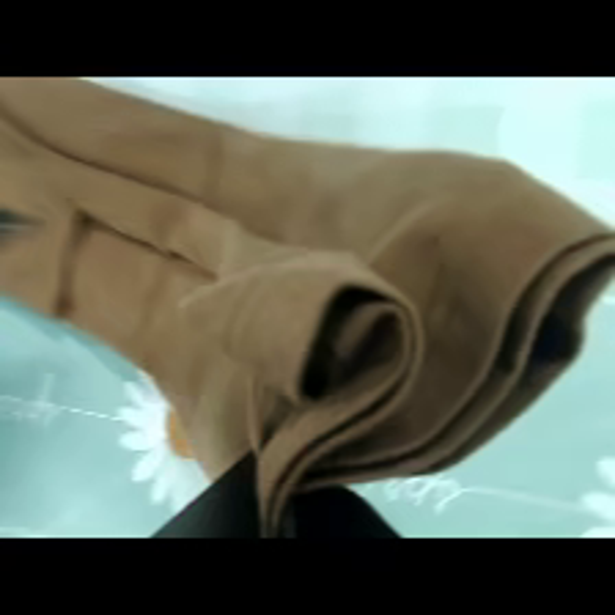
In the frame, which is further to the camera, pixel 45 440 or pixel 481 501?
pixel 45 440

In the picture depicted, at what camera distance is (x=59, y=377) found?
1.645 ft

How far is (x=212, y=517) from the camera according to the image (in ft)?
0.46

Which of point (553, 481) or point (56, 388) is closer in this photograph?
point (553, 481)

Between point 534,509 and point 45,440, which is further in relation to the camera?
point 45,440

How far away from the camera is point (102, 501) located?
0.49 metres

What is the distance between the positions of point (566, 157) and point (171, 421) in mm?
303

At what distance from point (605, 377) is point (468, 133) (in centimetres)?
15.0

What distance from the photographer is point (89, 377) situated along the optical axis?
19.27 inches

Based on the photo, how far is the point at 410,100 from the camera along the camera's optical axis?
35.6cm

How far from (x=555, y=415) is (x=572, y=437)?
1.4 centimetres

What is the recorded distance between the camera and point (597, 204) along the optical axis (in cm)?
32.2

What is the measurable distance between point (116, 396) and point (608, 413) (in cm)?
32.9

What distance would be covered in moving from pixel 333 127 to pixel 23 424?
341mm

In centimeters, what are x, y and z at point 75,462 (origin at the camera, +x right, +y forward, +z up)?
(-15.2, 50.1, -9.6)

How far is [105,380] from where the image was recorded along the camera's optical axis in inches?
19.00

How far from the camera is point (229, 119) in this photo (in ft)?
1.34

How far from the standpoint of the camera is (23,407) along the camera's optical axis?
0.52m

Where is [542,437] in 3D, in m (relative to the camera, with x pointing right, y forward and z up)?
(0.152, 0.348, -0.053)

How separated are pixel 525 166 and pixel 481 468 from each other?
0.17 metres

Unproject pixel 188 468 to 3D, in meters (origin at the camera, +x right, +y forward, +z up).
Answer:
(-0.057, 0.456, -0.092)
